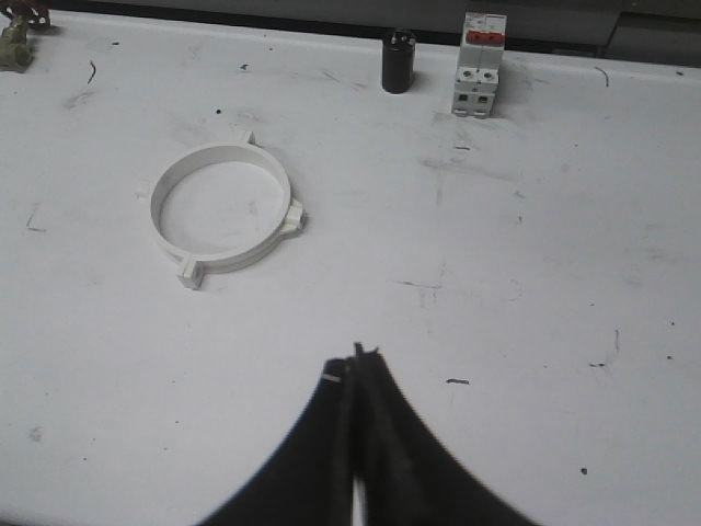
1. Point <318, 169> closer than 33 inches to the lens?
Yes.
2. So how far away from us is point <518, 215> in this picture (inches)? Tell me briefly.
Point <518, 215> appears at a camera distance of 17.5 inches.
3. How far does point <622, 209> lie from the point of view of this shot (inches)? Tell me briefly.
Along the camera's viewing axis, point <622, 209> is 17.5 inches out.
4. Tell me the depth offset from point <632, 466> to point <530, 16>. (Unit: inches) Tell me briefly.
The extra depth of point <530, 16> over point <632, 466> is 7.1 inches.
5. Which is at less depth: point <553, 502> or point <452, 136>? Tell me briefly.
Of point <553, 502> and point <452, 136>, the lower depth value goes to point <553, 502>.
6. Measure point <622, 209> to point <518, 215>, straight line. (Unit: inches) Tell me briefly.
Measured in 3D, the distance from point <622, 209> to point <518, 215> is 3.3 inches.
